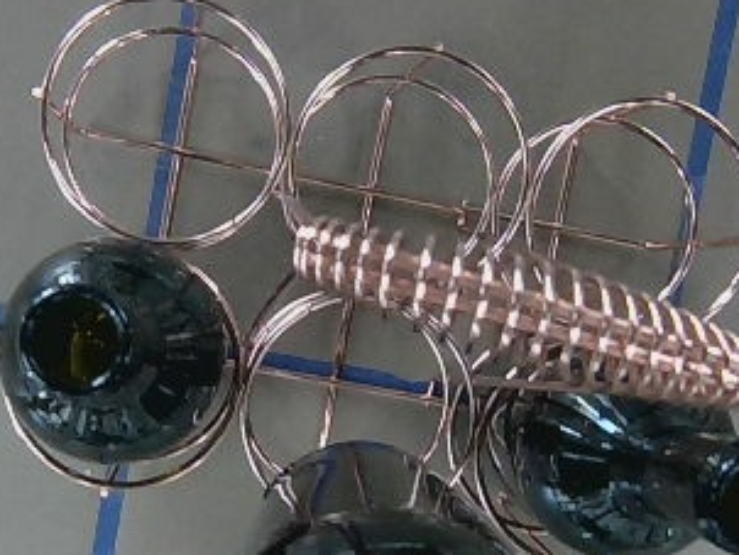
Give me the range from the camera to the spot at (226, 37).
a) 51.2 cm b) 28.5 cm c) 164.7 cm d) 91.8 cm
a
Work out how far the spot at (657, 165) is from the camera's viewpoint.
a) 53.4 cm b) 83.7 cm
a
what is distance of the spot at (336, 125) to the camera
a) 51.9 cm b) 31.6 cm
a
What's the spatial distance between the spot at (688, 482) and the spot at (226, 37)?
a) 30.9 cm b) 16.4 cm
a
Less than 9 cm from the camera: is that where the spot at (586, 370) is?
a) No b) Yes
a
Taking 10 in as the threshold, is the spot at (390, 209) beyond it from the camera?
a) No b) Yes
b
